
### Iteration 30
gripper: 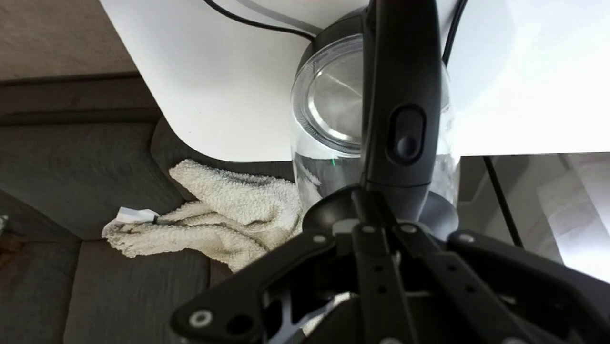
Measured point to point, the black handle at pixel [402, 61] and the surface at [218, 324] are 16.7 cm apart.
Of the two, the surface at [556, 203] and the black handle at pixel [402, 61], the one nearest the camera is the black handle at pixel [402, 61].

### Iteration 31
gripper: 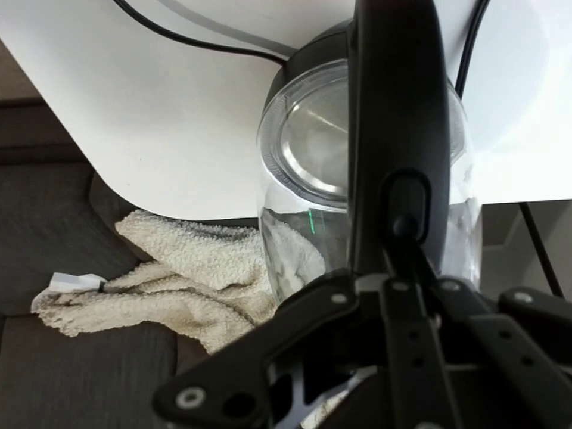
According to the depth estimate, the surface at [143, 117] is 40.0 cm from the camera.
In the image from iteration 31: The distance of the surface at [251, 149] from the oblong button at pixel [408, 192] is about 27.8 cm.
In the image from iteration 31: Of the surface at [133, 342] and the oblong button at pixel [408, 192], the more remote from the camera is the surface at [133, 342].

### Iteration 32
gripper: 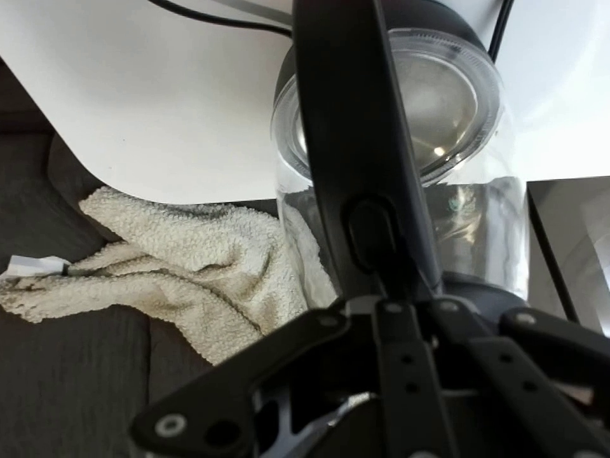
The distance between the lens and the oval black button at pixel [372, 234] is 16.1 cm.
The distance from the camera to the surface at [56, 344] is 129.8 cm.
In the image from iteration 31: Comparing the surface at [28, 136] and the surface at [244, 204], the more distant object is the surface at [28, 136].
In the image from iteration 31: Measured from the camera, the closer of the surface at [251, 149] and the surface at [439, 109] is the surface at [439, 109].
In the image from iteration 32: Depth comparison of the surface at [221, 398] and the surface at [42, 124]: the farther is the surface at [42, 124].
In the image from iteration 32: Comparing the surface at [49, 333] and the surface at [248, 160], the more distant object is the surface at [49, 333].
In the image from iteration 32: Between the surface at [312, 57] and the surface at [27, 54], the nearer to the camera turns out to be the surface at [312, 57].
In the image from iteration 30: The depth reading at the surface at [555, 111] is 42.7 cm.
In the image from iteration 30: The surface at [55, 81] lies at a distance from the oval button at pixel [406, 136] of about 173.0 cm.
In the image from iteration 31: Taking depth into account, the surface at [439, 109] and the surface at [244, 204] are 34.4 cm apart.
